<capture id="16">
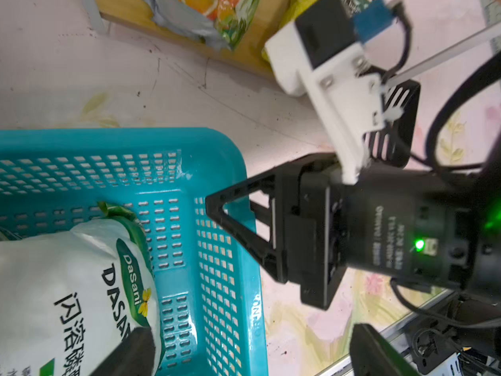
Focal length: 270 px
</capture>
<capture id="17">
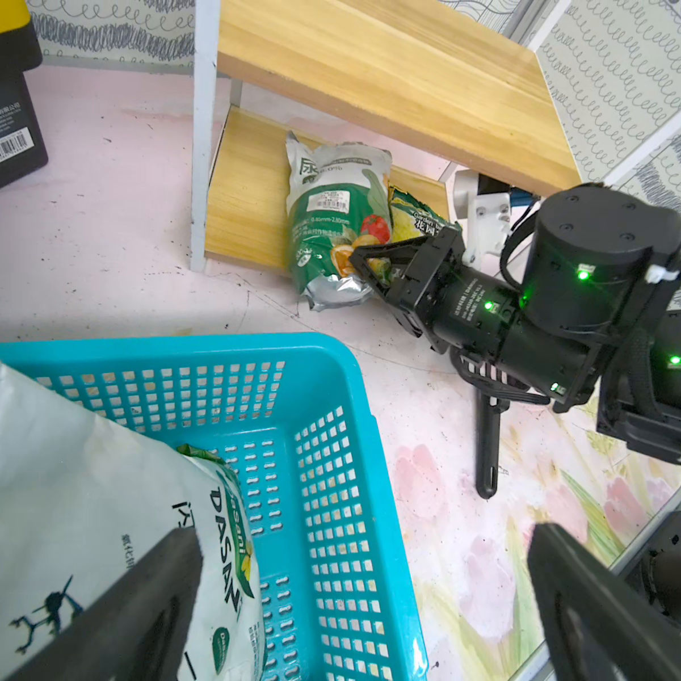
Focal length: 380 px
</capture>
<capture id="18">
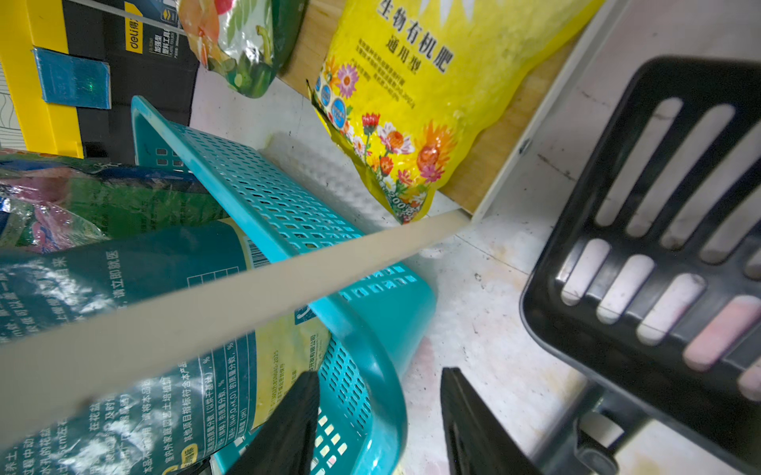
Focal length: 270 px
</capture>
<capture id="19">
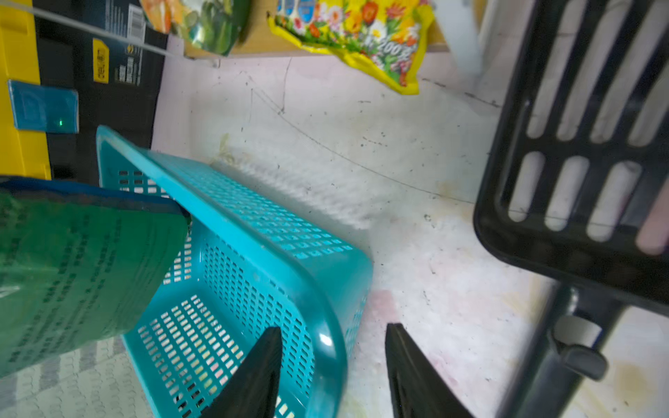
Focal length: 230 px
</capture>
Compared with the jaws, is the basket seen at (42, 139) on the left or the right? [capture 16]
Left, that's it.
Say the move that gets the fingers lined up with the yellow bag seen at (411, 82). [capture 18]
Correction is 0.014 metres to the right and 0.091 metres up.
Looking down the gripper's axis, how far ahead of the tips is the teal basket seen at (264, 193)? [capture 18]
About 0.125 metres along the axis.
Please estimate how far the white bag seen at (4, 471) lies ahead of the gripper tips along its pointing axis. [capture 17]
That'd be 0.031 metres.
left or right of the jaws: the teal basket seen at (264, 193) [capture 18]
Hmm, left.
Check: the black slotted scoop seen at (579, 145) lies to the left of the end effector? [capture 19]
No
